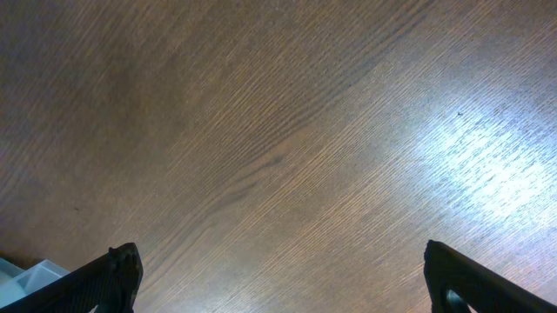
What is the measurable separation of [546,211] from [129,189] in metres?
0.40

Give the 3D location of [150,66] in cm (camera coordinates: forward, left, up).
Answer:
(24.7, 11.0, 7.8)

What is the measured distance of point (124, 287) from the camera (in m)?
0.09

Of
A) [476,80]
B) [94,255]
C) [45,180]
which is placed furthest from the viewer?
[94,255]

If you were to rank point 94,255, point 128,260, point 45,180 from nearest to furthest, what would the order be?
1. point 128,260
2. point 45,180
3. point 94,255

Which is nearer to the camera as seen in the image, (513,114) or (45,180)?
(513,114)

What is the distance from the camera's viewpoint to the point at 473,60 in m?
0.23

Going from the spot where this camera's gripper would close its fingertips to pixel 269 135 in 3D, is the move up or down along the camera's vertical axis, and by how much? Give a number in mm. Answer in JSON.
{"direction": "up", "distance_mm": 53}

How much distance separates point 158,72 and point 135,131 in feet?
0.20

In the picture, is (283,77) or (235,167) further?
(235,167)

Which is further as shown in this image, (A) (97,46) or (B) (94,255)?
(B) (94,255)

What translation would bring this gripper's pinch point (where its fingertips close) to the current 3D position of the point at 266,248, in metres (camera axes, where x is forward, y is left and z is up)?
(0.195, 0.009, -0.061)

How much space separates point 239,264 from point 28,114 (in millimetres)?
253

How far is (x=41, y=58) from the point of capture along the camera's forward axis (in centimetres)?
25.2

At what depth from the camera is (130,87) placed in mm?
254

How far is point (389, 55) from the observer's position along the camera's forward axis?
23.2cm

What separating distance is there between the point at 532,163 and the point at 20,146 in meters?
0.48

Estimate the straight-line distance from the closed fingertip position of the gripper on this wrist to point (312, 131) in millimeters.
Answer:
172

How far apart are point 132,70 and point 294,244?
22.4cm

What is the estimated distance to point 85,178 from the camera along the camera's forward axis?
28.2 centimetres

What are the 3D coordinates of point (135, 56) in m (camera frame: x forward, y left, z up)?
(0.246, 0.123, 0.086)

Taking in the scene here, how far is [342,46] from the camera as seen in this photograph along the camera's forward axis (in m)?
0.23

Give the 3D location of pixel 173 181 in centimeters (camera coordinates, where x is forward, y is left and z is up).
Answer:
(27.6, 10.0, -2.5)

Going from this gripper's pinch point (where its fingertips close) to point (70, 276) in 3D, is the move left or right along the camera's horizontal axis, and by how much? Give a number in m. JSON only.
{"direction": "left", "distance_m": 0.053}

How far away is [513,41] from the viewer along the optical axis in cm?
22.3

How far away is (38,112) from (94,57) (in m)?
0.08

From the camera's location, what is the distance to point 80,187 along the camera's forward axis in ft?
0.93
